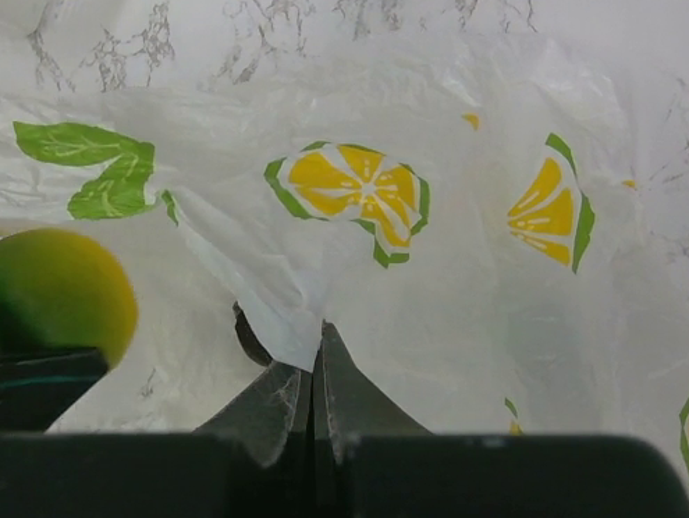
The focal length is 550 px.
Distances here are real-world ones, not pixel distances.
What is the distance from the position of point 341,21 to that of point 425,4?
0.199 feet

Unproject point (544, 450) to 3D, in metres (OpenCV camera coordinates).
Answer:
(0.012, 0.012, 0.034)

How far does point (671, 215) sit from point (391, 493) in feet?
1.275

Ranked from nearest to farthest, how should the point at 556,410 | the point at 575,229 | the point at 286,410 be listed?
1. the point at 286,410
2. the point at 556,410
3. the point at 575,229

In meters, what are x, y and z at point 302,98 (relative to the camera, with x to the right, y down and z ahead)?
(-0.029, -0.112, 0.380)

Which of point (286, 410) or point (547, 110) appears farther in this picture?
point (547, 110)

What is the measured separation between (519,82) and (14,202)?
1.042 ft

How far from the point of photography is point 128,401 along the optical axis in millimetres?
375

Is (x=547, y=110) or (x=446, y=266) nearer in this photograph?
(x=446, y=266)

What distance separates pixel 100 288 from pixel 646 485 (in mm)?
218

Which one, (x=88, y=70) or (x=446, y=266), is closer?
(x=446, y=266)

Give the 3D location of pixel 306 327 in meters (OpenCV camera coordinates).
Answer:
(-0.009, 0.017, 0.135)

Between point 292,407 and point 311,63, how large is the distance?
1.135 feet

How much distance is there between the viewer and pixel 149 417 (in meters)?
0.372

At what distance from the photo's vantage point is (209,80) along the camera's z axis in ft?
1.307

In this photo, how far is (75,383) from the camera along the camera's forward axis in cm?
20.6

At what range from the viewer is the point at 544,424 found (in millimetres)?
323

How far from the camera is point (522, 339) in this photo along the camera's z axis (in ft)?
1.093

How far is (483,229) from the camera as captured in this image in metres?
0.344

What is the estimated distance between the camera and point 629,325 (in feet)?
1.122

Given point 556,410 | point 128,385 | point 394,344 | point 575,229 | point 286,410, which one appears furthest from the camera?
point 128,385

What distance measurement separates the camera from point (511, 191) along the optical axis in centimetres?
35.2

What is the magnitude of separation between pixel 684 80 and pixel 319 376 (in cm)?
37.6
